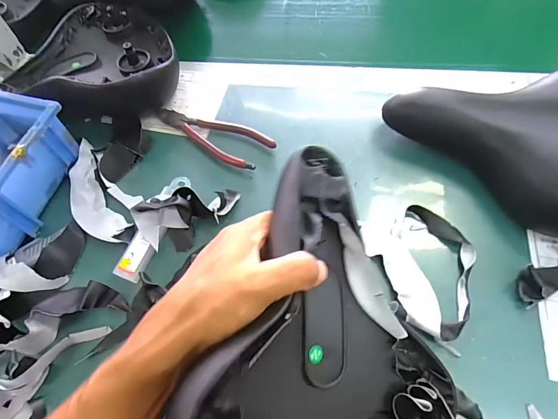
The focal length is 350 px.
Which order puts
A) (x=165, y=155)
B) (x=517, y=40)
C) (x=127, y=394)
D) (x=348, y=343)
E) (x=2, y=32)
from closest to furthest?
(x=127, y=394) → (x=348, y=343) → (x=165, y=155) → (x=2, y=32) → (x=517, y=40)

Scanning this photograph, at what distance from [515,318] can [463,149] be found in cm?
16.6

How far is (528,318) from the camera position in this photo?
0.319 m

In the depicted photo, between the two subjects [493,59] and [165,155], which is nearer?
[165,155]

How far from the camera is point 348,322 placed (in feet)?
0.770

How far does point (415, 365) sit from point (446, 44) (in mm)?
1173

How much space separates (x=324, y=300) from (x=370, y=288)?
1.25 inches

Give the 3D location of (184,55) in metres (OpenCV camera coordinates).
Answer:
(-0.190, -0.306, 0.673)

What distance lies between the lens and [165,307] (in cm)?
19.7

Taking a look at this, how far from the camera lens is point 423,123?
0.385 metres

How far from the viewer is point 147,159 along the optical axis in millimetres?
404

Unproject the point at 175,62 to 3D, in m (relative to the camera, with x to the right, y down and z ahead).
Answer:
(-0.131, -0.186, 0.426)

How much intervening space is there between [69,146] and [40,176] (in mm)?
49

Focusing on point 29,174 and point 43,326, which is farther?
point 29,174

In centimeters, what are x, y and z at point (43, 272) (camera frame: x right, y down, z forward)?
(-23.7, 6.3, 32.7)

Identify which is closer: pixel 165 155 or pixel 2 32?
pixel 165 155

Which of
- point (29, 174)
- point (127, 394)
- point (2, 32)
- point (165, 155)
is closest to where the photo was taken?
point (127, 394)

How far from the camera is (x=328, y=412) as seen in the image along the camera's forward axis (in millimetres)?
223

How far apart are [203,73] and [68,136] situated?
0.201 metres

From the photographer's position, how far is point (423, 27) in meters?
1.116

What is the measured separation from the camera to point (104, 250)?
354 millimetres

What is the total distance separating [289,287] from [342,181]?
97 mm

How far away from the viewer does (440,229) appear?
14.00 inches
